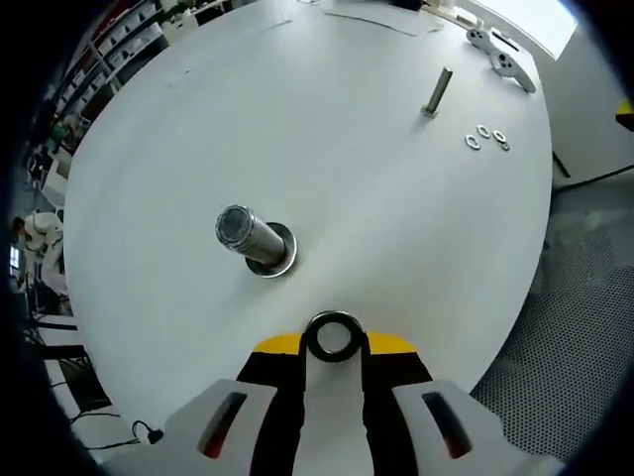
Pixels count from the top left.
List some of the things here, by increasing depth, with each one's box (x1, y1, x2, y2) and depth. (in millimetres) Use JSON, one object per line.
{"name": "metal bolt", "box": [216, 205, 285, 266], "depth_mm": 80}
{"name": "small metal washer", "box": [245, 222, 297, 279], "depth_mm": 131}
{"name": "metal bolt", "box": [423, 67, 453, 117], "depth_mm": 161}
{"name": "small metal washer", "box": [465, 135, 480, 151], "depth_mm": 165}

